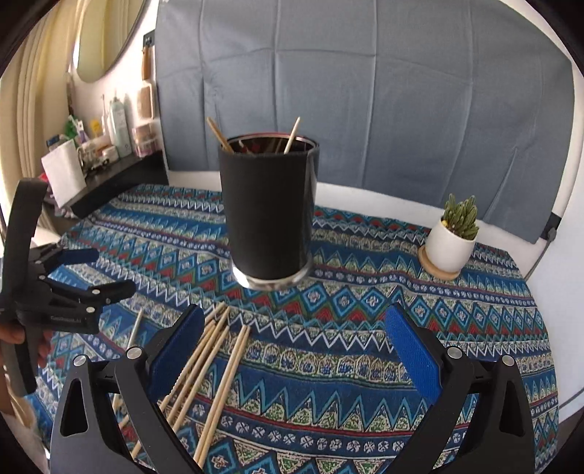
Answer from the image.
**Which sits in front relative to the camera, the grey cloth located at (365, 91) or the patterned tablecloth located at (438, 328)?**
patterned tablecloth

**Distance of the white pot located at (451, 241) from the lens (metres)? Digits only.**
0.254

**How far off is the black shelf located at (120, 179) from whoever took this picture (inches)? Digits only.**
18.1

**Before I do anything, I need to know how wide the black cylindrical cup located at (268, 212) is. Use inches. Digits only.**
3.7

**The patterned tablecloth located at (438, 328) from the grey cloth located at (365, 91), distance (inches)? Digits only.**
16.7

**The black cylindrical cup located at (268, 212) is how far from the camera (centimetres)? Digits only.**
21.1

